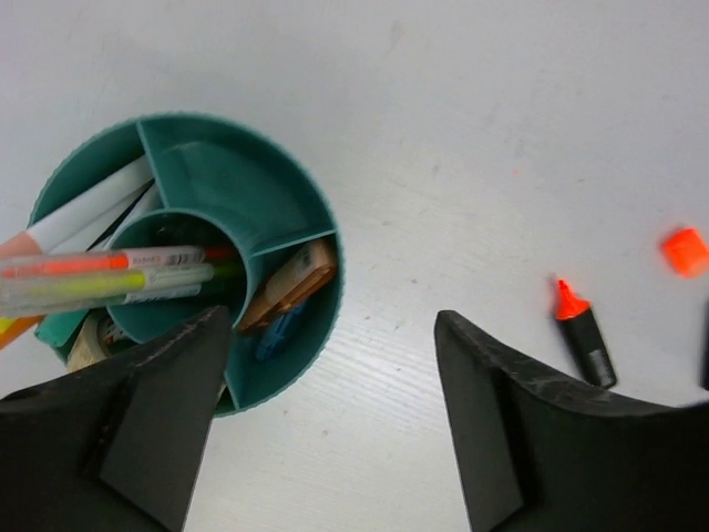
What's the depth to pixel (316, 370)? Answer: 32.0 centimetres.
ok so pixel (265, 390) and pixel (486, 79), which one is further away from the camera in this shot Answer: Pixel (486, 79).
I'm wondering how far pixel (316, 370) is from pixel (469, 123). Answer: 20.9 centimetres.
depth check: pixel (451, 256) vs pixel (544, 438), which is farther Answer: Pixel (451, 256).
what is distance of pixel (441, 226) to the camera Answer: 31.6 centimetres.
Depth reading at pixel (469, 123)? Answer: 30.8 centimetres.
